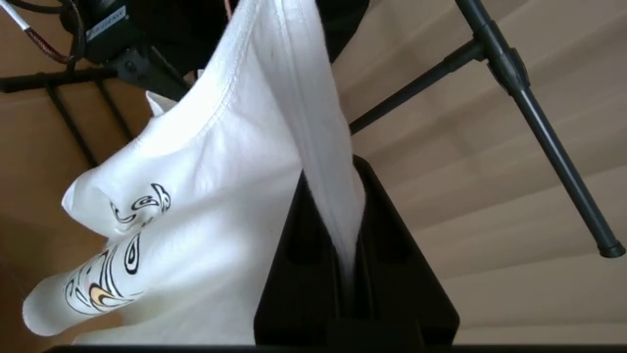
1. The spot at pixel (470, 217) or the spot at pixel (90, 79): which one is nearer the camera? Reply in plain English.
Going with the spot at pixel (470, 217).
2. The spot at pixel (602, 148) or the spot at pixel (19, 57): which one is nearer the camera? Reply in plain English.
Going with the spot at pixel (602, 148).
3. The spot at pixel (490, 297) or the spot at pixel (129, 130): which one is nearer the camera? Reply in plain English.
Going with the spot at pixel (490, 297).
4. I want to know how far the spot at pixel (537, 29) is from the camera. A rough figure will do. Reply in plain English.
Approximately 619mm.
